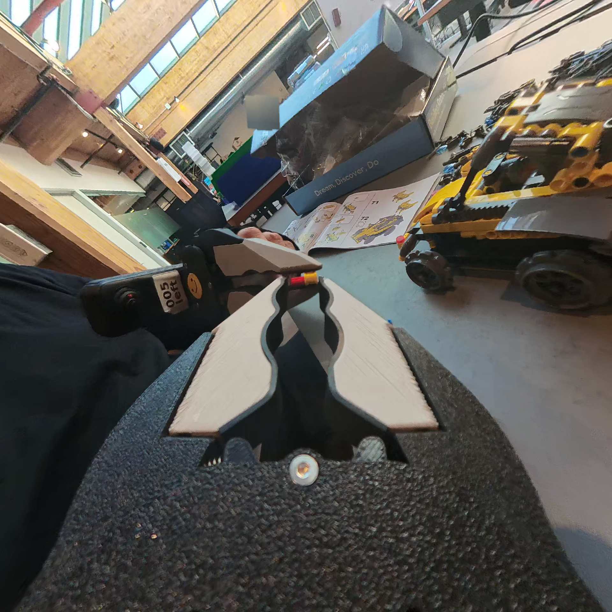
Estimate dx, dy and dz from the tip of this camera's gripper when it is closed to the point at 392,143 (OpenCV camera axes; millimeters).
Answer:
(137, -240, 250)

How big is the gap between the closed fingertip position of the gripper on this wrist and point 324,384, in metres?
0.114

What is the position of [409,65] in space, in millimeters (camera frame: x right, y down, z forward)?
(149, -347, 371)

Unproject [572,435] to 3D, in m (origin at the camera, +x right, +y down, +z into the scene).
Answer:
(0.119, 0.058, 0.115)

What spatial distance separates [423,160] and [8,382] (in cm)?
55.5

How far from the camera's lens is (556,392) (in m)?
0.127

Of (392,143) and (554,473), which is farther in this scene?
(392,143)

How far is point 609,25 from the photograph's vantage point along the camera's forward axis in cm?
30.9

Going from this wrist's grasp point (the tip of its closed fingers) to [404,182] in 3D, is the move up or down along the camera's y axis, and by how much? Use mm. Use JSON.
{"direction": "up", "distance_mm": 171}

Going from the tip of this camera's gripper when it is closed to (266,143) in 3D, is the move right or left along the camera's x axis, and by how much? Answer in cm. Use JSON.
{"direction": "left", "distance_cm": 7.7}

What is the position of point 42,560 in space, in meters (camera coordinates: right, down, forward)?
(-0.171, 0.165, 0.166)

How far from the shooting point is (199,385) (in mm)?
74

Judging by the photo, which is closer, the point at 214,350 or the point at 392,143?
the point at 214,350

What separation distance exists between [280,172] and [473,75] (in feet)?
1.679

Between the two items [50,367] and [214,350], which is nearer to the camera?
[214,350]

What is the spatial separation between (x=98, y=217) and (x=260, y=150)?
5.203 meters

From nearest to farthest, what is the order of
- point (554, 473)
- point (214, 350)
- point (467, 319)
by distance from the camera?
point (214, 350)
point (554, 473)
point (467, 319)

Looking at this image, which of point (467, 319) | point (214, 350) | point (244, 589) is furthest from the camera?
point (467, 319)

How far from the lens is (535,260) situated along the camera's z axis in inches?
5.48

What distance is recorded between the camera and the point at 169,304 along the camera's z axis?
24.1 centimetres

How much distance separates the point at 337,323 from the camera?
9.9 cm

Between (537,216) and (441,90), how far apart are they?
440mm

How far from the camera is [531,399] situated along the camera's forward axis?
132 mm

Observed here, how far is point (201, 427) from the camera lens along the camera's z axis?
0.063 metres

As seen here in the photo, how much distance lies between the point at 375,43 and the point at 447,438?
44.5cm

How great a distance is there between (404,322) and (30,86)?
5776 mm

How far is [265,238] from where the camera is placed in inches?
10.21
